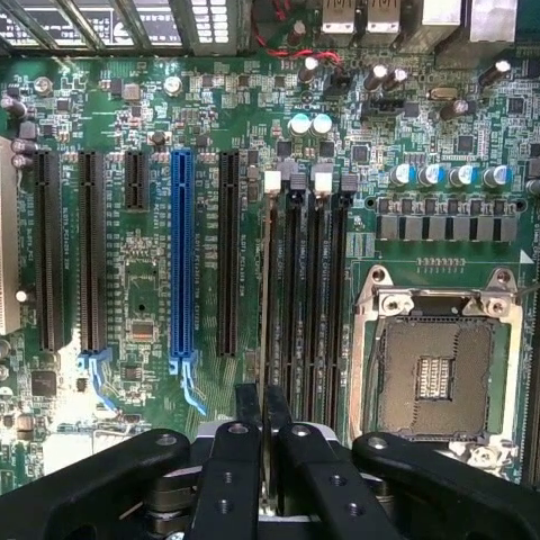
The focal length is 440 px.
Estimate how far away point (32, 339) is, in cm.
20.6
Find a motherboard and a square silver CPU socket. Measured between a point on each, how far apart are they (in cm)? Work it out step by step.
Motherboard: at (144, 282), depth ≈ 20.2 cm
Square silver CPU socket: at (438, 367), depth ≈ 20.2 cm
Difference in the image plane ≈ 14.0 cm
Depth difference = 20.2 - 20.2 = 0.0 cm
Straight-line distance = √(difference in the image plane² + depth difference²) = √(14.0² + 0.0²) = 14.0 cm
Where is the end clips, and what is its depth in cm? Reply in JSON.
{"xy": [272, 179], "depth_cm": 18.0}
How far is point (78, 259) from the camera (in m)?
0.201
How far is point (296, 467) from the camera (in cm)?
9.5
